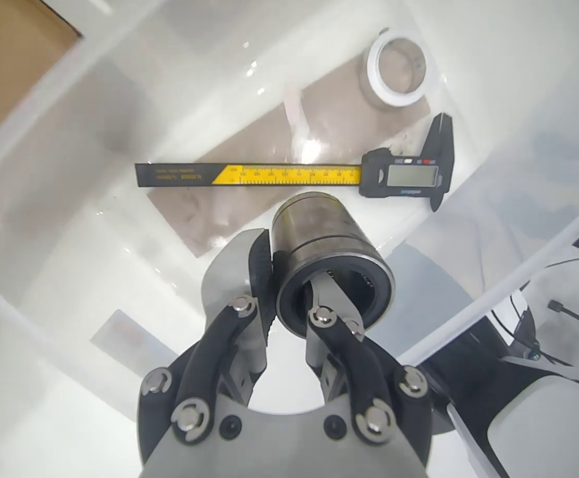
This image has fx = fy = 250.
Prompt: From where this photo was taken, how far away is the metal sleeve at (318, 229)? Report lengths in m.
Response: Somewhere near 0.126 meters.

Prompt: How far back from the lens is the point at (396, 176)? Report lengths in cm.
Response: 18.8 centimeters from the camera.

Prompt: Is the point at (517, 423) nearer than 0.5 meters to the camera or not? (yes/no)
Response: yes

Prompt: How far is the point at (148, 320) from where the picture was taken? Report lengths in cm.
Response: Close to 20.4 centimeters.

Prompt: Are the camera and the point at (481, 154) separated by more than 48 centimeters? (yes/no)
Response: no

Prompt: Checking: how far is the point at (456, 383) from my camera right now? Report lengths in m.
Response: That's 0.619 meters.

